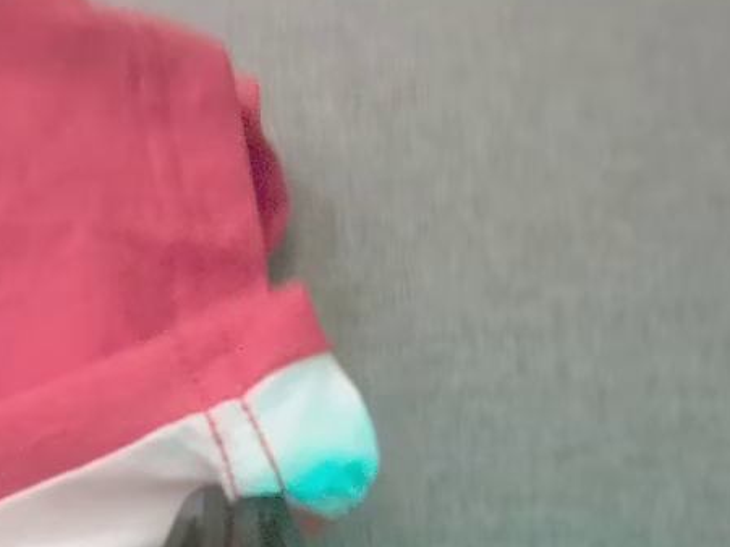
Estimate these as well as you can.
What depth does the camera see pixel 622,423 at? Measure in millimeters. 147 millimetres.
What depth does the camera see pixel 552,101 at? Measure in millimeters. 206 millimetres.
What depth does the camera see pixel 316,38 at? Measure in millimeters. 236 millimetres.
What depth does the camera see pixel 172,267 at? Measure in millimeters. 135 millimetres.
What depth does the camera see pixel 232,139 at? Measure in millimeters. 148 millimetres.
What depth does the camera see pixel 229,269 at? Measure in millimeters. 137 millimetres.
